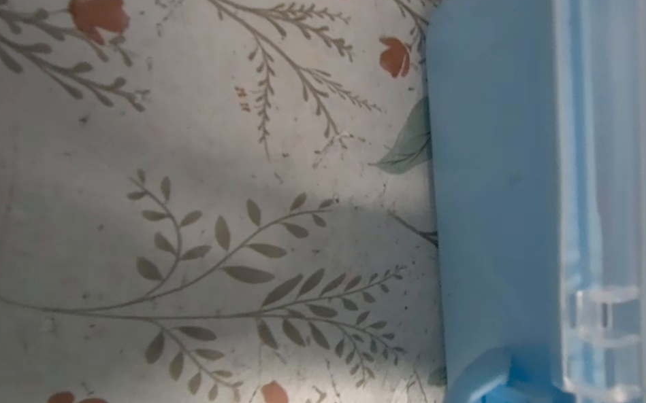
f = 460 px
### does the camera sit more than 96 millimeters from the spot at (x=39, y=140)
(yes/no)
yes

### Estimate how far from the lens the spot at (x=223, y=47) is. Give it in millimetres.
approximately 139 millimeters

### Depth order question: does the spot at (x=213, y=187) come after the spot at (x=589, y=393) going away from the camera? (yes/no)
yes

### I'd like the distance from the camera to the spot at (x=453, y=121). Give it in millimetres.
approximately 138 millimeters

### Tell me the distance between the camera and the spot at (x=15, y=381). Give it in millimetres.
approximately 125 millimeters

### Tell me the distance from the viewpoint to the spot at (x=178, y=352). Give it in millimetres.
approximately 133 millimeters

